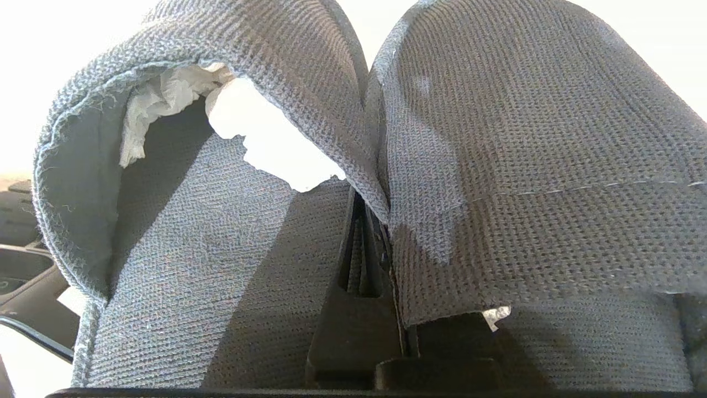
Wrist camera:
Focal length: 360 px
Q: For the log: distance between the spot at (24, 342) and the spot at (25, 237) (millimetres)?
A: 140 mm
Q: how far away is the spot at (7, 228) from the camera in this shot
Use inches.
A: 12.7 in
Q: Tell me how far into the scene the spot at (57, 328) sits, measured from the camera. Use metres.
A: 0.234 m
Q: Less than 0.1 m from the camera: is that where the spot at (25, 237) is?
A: No
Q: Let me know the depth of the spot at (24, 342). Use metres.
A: 0.224 m
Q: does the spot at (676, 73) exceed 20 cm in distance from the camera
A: Yes
